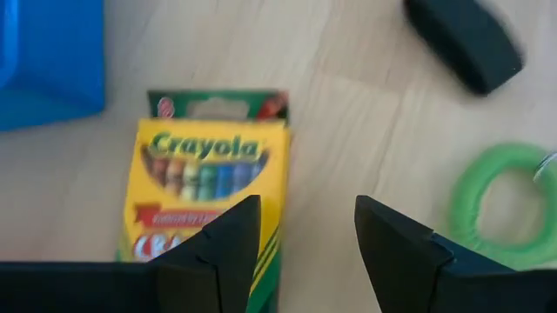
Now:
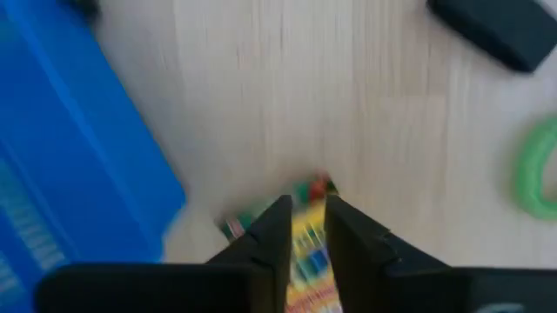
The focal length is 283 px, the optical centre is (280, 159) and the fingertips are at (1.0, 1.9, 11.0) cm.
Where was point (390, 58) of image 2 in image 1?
[356, 46]
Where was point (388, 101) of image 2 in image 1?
[343, 81]
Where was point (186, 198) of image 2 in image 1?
[107, 106]
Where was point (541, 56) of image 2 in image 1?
[500, 81]
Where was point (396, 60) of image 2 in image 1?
[362, 49]
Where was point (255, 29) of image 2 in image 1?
out of view
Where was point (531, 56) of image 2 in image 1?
[490, 78]
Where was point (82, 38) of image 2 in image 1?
out of view
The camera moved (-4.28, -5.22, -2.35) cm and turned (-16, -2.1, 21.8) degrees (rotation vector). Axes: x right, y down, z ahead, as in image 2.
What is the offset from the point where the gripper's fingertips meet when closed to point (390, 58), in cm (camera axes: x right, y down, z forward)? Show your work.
In image 1: (356, 46)
Lens distortion: small
Without the rotation = (356, 46) rotated by (16, 2.1, -21.8) degrees = (309, -89)
Disparity in y = -89 − 58 = -147 px
Pixels from centre = -89 − 159 = -248 px
Depth = (focal length × move down − pixels from centre × move ahead) / disparity = (283 × (-5.22) − (-248) × (-2.35)) / (-147) = (-1477.26 − 582.8) / (-147) = -2060.06 / (-147) = 14.0 cm
Right of the camera = (x − centre x) × depth / focal length = (390 − 280) × 14.0 / 283 = 5.4 cm
Down from the camera = (y − centre y) × depth / focal length = (58 − 159) × 14.0 / 283 = -5.0 cm
Offset = (right, down, depth) − fingertips = (5.4, -5.0, 14.0) − (1.0, 1.9, 11.0) = (4.4, -6.9, 3.0) cm
Between the fingers? no
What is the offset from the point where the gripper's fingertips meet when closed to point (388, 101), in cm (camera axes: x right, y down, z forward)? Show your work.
In image 1: (343, 81)
Lens distortion: small
Without the rotation = (343, 81) rotated by (16, 2.1, -21.8) degrees = (308, -37)
Disparity in y = -37 − 101 = -138 px
Pixels from centre = -37 − 159 = -196 px
Depth = (focal length × move down − pixels from centre × move ahead) / disparity = (283 × (-5.22) − (-196) × (-2.35)) / (-138) = (-1477.26 − 460.6) / (-138) = -1937.86 / (-138) = 14.0 cm
Right of the camera = (x − centre x) × depth / focal length = (388 − 280) × 14.0 / 283 = 5.3 cm
Down from the camera = (y − centre y) × depth / focal length = (101 − 159) × 14.0 / 283 = -2.9 cm
Offset = (right, down, depth) − fingertips = (5.3, -2.9, 14.0) − (1.0, 1.9, 11.0) = (4.3, -4.8, 3.0) cm
Between the fingers? no
